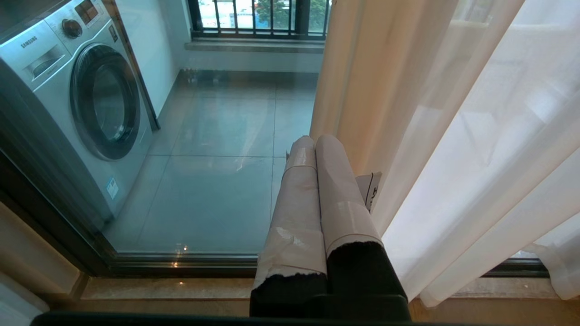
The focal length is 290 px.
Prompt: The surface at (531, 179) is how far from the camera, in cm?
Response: 54.8 cm

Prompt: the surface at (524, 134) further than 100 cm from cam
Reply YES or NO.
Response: NO

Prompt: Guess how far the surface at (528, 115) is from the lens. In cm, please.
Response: 49.3 cm

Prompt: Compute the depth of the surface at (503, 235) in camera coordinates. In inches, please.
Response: 26.8 in

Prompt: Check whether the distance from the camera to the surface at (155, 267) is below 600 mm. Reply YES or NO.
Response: NO

